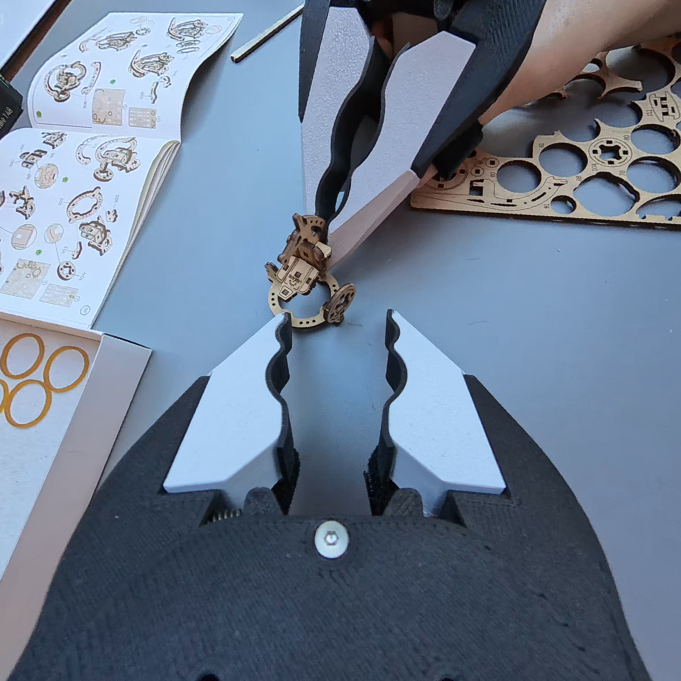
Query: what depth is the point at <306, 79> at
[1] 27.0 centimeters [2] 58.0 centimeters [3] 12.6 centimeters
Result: [3] 12.6 centimeters
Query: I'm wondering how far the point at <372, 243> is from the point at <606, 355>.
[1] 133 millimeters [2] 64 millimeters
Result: [1] 133 millimeters
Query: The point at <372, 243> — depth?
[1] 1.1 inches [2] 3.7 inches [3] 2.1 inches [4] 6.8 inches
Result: [4] 6.8 inches
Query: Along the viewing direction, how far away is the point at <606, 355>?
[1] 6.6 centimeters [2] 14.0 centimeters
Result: [2] 14.0 centimeters
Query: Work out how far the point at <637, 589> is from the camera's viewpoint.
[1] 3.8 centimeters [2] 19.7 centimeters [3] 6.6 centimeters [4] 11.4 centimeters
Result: [4] 11.4 centimeters
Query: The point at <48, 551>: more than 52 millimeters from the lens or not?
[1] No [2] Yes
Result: [2] Yes
